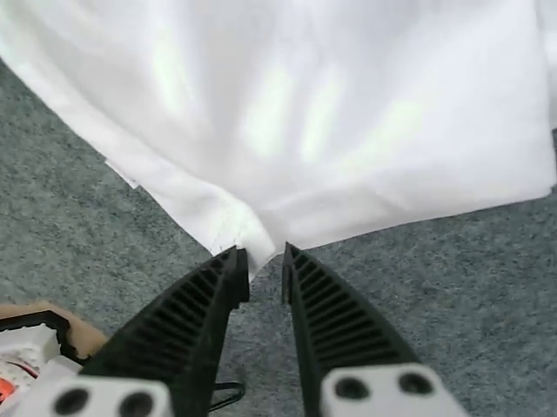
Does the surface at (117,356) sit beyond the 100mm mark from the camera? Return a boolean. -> False
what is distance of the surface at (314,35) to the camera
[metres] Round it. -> Maybe 0.12m.
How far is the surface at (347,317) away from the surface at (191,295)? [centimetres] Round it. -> Somewhere around 4cm.
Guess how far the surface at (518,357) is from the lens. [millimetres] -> The camera is 212mm from the surface at (518,357).
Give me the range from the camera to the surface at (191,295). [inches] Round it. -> 4in.
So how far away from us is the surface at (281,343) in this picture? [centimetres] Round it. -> I'd say 23cm.
